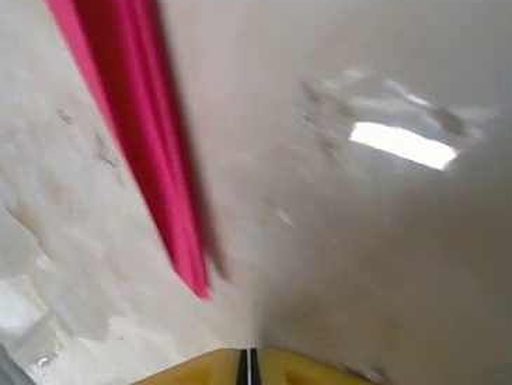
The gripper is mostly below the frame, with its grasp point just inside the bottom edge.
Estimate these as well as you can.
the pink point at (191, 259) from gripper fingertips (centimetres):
2
